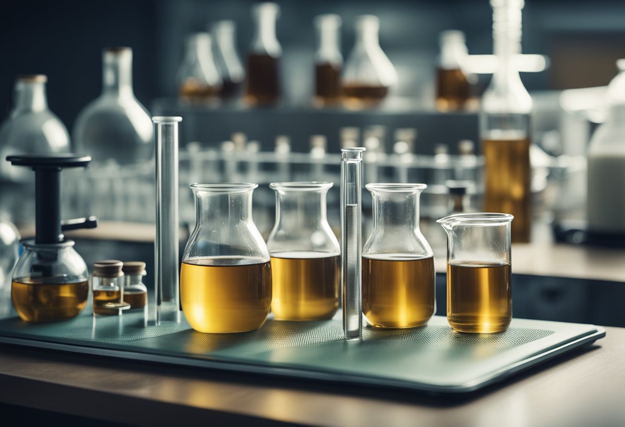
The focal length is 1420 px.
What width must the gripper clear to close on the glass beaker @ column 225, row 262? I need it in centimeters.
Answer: About 7.3 cm across.
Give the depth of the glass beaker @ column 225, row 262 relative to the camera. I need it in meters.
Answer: The glass beaker @ column 225, row 262 sits about 1.187 m away.
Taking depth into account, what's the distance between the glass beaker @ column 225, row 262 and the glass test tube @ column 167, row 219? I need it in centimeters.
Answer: Just about 8.7 cm.
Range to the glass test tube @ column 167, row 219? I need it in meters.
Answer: Depth: 1.244 m.
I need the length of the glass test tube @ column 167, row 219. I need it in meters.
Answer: I'd put the glass test tube @ column 167, row 219 at 0.180 m.
